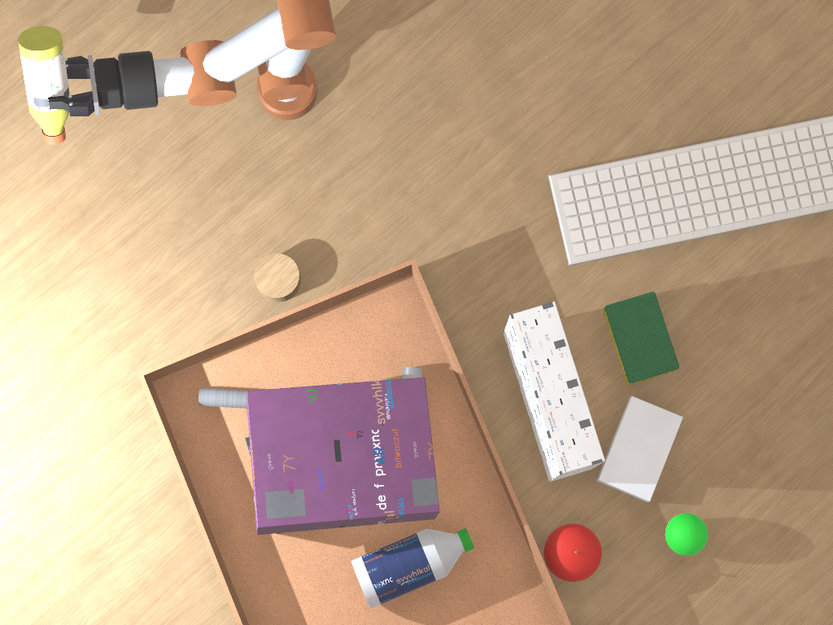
Prompt: Tell me if the box at column 342, row 456 is beyond 20 feet from the camera.
Response: no

Prompt: Looking at this photo, what's the depth of the spot at column 356, row 66? Answer in feet.
Response: around 7.7 feet

Prompt: What's the camera depth reading for the bottle at column 409, row 564? Answer in feet.
Response: around 7.1 feet

Prompt: Tell me how far into the scene the sponge at column 640, row 338 sits, measured from the camera. Answer in feet.
Response: around 7.4 feet

Prompt: How far from the bottle at column 409, row 564 is the spot at column 477, row 316? Answer in feet.
Response: around 1.2 feet

Prompt: What's the z-distance of the cylinder at column 277, row 277 from the camera? Answer in feet.
Response: around 7.4 feet

